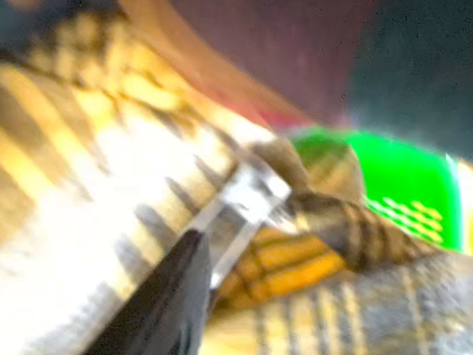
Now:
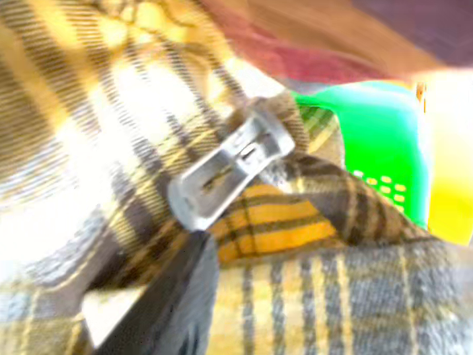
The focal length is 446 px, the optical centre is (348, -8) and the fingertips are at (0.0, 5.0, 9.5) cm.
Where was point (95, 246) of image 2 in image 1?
[100, 317]
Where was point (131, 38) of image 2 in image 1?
[118, 108]
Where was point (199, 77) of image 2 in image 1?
[190, 135]
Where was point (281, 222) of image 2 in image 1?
[291, 262]
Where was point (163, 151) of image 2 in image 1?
[163, 212]
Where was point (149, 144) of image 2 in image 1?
[148, 207]
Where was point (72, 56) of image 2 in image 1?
[55, 133]
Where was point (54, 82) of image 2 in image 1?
[39, 160]
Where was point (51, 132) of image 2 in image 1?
[37, 208]
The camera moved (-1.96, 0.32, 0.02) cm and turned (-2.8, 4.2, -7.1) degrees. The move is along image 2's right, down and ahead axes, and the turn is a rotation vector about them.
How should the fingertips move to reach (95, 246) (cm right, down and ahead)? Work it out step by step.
Match in image 1: (100, 317)
Lens distortion: small
Corrected for the turn = (100, 317) rotated by (2.8, -4.2, 7.1) degrees = (26, 264)
Disparity in x = 26 - 95 = -69 px
Pixels from centre = 26 - 348 = -322 px
Depth = (focal length · move right - pixels from centre · move ahead) / disparity = (446 · (-1.96) - (-322) · 0.02) / (-69) = (-874.16 - (-6.44)) / (-69) = -867.72 / (-69) = 12.6 cm
Right of the camera ≈ -7.2 cm
Down from the camera ≈ 6.7 cm
Offset = (right, down, depth) - fingertips = (-7.2, 6.7, 12.6) - (0.0, 5.0, 9.5) = (-7.2, 1.7, 3.1) cm
Between the fingers? no
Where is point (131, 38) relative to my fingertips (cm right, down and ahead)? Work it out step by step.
Match in image 1: (118, 108)
Lens distortion: small
Corrected for the turn = (118, 108) rotated by (2.8, -4.2, 7.1) degrees = (66, 57)
Disparity in x = 66 - 131 = -65 px
Pixels from centre = 66 - 348 = -282 px
Depth = (focal length · move right - pixels from centre · move ahead) / disparity = (446 · (-1.96) - (-282) · 0.02) / (-65) = (-874.16 - (-5.64)) / (-65) = -868.52 / (-65) = 13.4 cm
Right of the camera = (x - centre x) · depth / focal length = (131 - 348) · 13.4 / 446 = -6.5 cm
Down from the camera = (y - centre y) · depth / focal length = (38 - (-8)) · 13.4 / 446 = 1.4 cm
Offset = (right, down, depth) - fingertips = (-6.5, 1.4, 13.4) - (0.0, 5.0, 9.5) = (-6.5, -3.6, 3.9) cm
Between the fingers? no
